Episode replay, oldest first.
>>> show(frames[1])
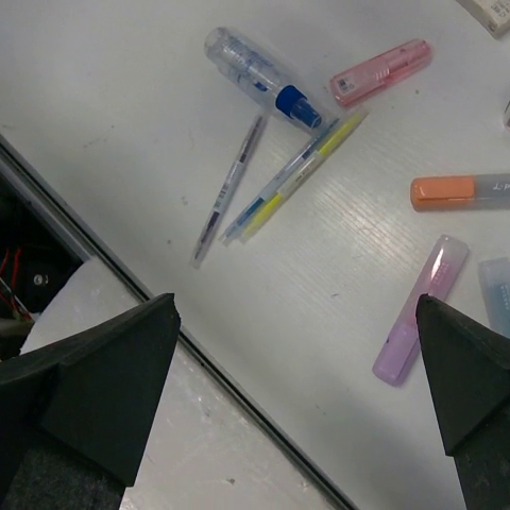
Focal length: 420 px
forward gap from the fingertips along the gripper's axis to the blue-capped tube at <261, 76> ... 0.26 metres
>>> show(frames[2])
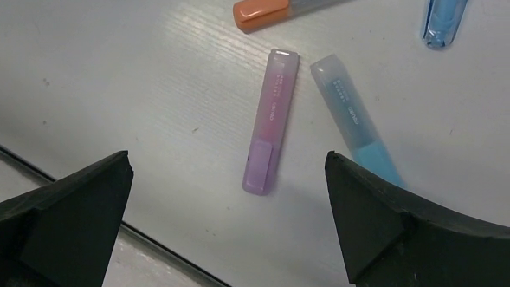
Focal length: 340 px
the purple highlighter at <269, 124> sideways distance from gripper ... right by 0.03 metres
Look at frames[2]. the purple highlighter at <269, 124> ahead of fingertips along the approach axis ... 0.09 metres
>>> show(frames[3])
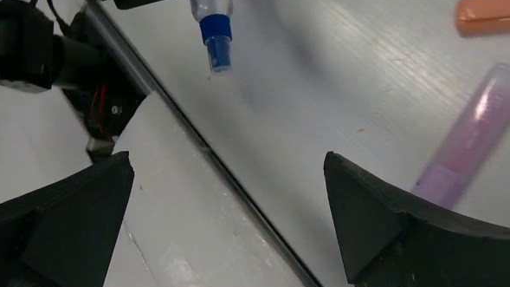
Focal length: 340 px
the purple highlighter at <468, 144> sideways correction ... right by 0.15 metres
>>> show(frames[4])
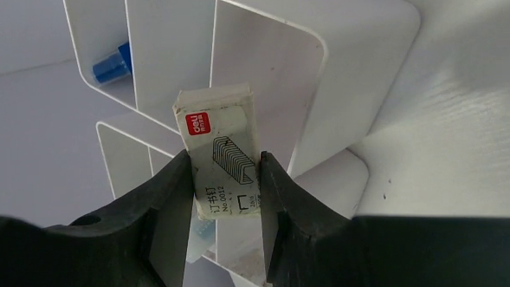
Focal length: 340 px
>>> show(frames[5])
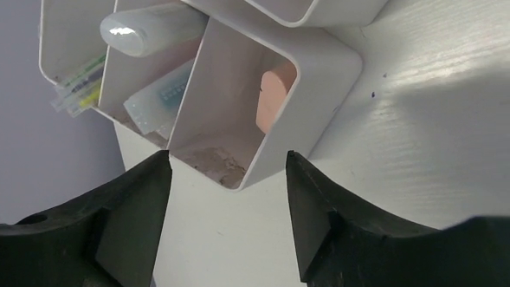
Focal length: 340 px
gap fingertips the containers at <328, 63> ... 0.07 metres
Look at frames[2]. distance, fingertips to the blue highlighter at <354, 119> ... 0.14 metres
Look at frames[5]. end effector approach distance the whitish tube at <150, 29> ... 0.03 metres
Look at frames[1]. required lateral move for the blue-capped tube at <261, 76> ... left
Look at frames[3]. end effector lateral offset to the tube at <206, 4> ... left by 0.02 metres
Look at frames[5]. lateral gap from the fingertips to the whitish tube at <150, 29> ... left by 0.03 metres
